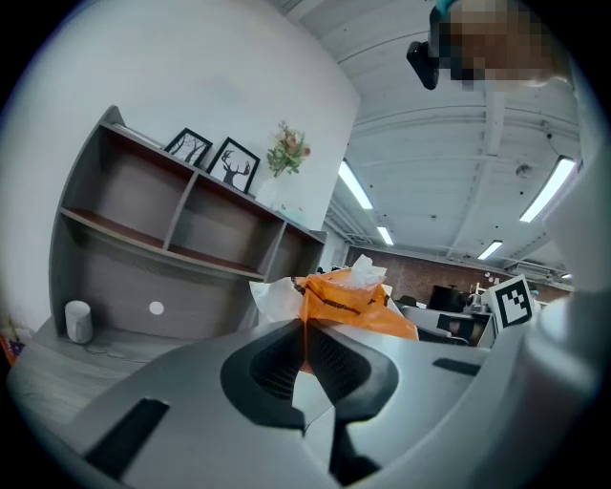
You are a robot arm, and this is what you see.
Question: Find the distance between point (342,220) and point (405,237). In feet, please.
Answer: 7.0 feet

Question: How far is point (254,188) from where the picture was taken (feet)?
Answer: 1.8 feet

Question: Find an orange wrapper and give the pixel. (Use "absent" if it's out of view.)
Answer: (353,300)

